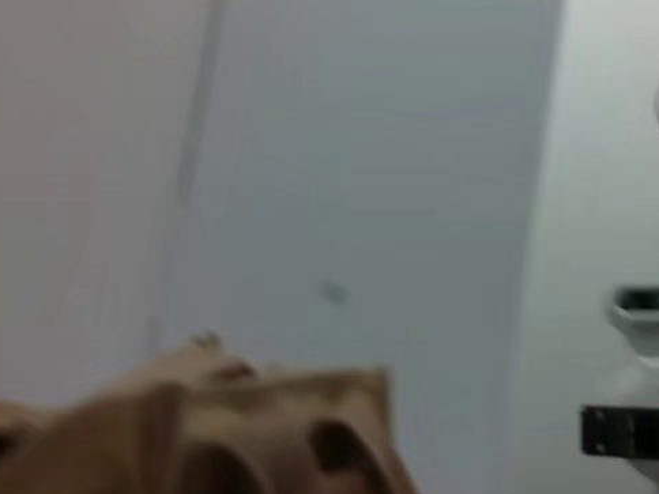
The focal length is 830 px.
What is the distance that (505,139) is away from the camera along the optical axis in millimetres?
855

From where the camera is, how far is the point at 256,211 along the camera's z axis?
853mm

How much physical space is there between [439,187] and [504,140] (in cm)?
8.3

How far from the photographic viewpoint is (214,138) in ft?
2.820

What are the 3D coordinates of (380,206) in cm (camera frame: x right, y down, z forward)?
(5.3, -4.2, 85.2)

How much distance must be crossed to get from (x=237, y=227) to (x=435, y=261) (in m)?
0.206

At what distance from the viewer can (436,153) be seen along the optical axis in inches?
33.67

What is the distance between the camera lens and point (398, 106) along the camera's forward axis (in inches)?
33.84

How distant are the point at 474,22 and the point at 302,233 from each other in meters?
0.286

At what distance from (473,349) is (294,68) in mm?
344

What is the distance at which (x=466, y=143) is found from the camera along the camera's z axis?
85.6 cm

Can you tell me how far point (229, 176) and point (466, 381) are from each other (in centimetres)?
32.0

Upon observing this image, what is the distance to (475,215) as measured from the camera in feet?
2.793

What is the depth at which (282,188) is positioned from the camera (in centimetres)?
85.5

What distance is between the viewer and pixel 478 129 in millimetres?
857

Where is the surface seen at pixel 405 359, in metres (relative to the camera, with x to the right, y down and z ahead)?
(0.077, 0.115, 0.845)

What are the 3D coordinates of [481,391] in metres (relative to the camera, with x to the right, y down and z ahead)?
(0.153, 0.145, 0.838)

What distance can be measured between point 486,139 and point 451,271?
0.467 ft
